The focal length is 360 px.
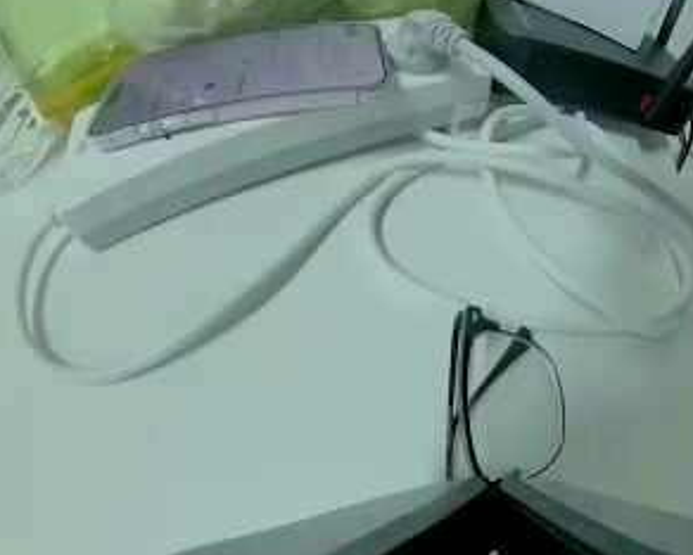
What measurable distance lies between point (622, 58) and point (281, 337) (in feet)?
0.871

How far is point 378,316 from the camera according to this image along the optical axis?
5.87 inches

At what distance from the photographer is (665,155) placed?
7.75 inches

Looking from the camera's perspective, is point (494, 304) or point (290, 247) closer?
point (494, 304)

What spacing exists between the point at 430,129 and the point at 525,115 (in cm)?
6.2

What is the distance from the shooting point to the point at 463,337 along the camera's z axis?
13.9cm

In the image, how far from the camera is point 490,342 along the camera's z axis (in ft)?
0.449

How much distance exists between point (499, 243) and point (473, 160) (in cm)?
5.0

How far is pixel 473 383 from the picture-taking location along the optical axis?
129 millimetres

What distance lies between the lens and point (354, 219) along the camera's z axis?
0.579 ft

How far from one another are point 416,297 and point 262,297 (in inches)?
2.57

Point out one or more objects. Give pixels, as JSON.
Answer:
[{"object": "table", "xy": [160, 466]}, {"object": "glasses", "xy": [506, 399]}]

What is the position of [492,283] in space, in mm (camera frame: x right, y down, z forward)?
(64, 2, 151)

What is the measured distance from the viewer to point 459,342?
0.454 ft

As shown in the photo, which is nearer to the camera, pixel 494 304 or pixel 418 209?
pixel 494 304

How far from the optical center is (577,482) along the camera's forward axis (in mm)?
102

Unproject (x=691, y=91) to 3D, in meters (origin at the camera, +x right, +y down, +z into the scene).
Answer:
(0.224, -0.144, 0.159)
